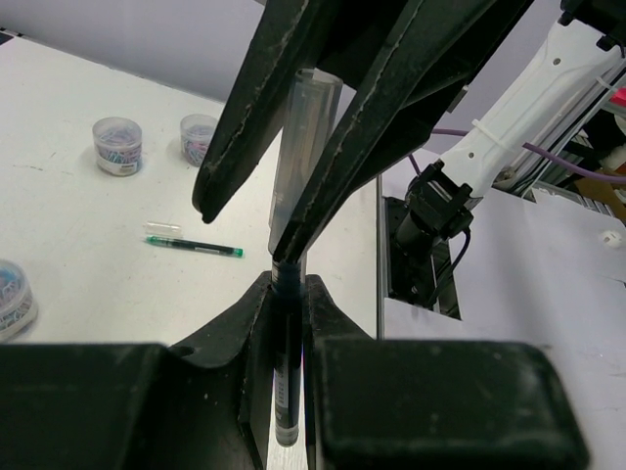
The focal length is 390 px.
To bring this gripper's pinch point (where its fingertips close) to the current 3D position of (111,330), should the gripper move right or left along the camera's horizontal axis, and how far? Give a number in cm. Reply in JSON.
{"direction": "left", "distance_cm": 19.1}

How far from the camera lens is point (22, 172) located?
47.3 cm

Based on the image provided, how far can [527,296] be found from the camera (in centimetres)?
61.1

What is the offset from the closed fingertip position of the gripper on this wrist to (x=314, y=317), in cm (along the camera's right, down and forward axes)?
(0.8, 0.3, -5.3)

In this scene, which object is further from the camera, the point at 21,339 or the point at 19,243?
the point at 19,243

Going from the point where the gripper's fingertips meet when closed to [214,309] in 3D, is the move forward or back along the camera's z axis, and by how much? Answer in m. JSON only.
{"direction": "forward", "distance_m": 0.284}

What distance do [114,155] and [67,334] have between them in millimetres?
232

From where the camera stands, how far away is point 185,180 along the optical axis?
547 millimetres

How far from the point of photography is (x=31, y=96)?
1.850 feet

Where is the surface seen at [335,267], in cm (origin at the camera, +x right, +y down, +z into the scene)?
(4.0, 4.0, 52.6)

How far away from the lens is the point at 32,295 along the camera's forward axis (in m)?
0.38

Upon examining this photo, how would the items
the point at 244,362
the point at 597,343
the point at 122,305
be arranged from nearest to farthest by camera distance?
1. the point at 244,362
2. the point at 122,305
3. the point at 597,343

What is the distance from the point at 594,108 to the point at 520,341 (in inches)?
17.29

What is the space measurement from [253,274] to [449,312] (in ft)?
0.93

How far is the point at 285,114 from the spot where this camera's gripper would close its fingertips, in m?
0.07

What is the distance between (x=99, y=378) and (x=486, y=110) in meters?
0.83

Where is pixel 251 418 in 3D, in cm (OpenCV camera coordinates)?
(-0.9, 3.1, 6.5)

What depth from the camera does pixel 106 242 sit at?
0.45m

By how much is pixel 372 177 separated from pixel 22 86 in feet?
2.18

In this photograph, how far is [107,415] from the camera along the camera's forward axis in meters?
0.03

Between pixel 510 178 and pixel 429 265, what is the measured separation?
0.35 metres

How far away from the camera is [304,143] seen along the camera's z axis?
94mm

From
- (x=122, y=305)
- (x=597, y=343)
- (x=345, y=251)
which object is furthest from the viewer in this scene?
(x=597, y=343)

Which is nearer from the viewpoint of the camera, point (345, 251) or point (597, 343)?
point (345, 251)

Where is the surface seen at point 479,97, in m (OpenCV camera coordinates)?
(0.327, -0.265, 0.717)

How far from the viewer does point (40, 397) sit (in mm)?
32

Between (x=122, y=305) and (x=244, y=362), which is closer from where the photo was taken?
(x=244, y=362)
